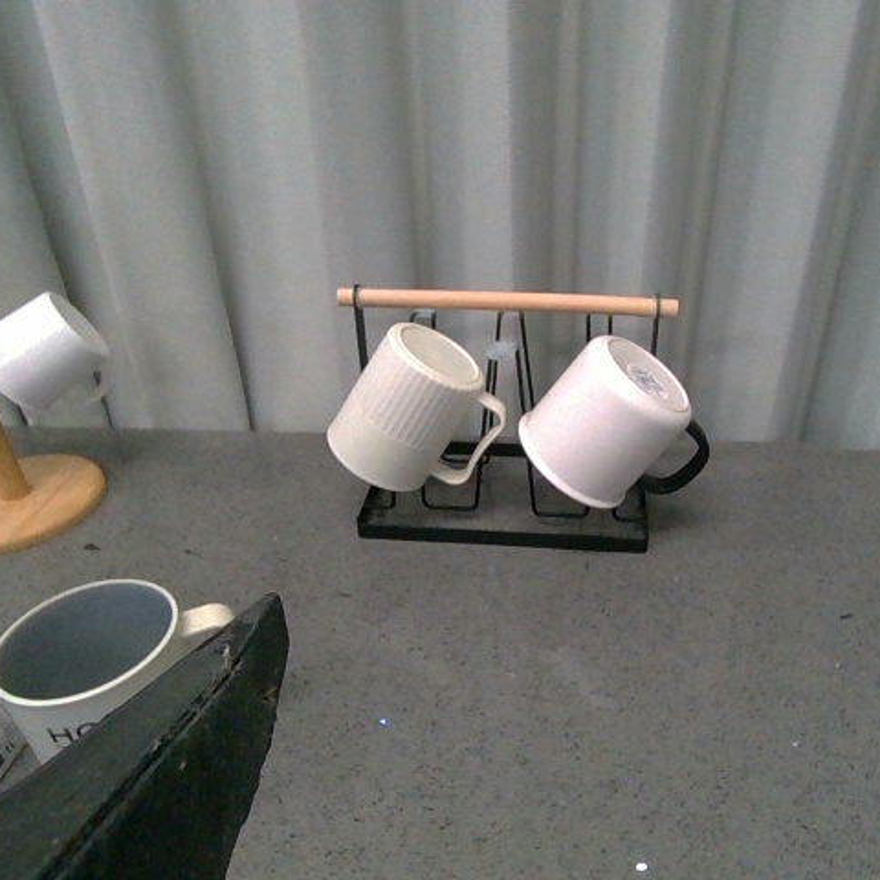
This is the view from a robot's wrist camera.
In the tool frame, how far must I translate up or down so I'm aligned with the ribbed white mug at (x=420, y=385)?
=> Go 13.6 cm down.
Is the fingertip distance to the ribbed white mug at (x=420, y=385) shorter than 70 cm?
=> Yes.
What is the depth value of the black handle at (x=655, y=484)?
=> Maybe 53.9 cm.
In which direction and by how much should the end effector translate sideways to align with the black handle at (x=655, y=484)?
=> Something like 9.6 cm to the right.
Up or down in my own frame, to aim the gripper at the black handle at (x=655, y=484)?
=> It's down.
